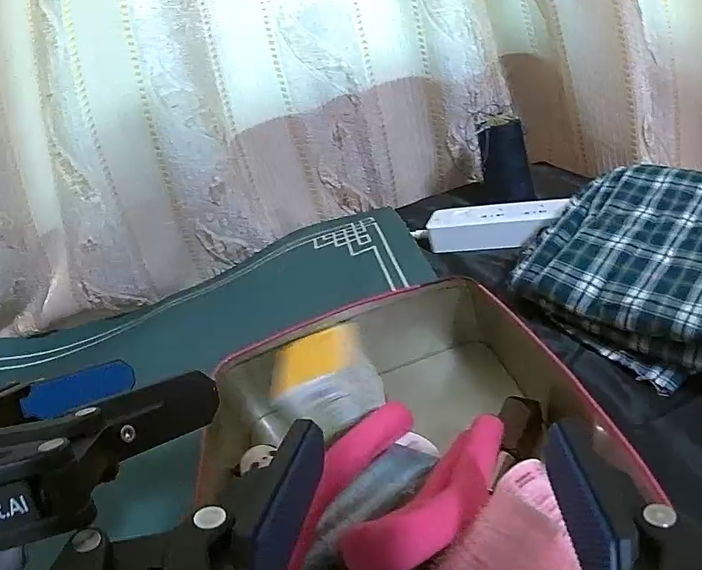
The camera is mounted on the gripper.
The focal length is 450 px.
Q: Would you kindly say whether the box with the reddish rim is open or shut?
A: The box is open.
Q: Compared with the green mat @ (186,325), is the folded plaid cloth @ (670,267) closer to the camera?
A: yes
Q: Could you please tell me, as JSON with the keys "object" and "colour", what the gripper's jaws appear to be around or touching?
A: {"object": "soft curved item", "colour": "pink"}
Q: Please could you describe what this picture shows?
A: A black robotic gripper reaches into a box of assorted items, with a green mat, a white power strip, a plaid cloth and pale striped curtains around it.
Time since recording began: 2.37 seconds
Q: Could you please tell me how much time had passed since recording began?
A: 2.37 seconds had passed since recording began.
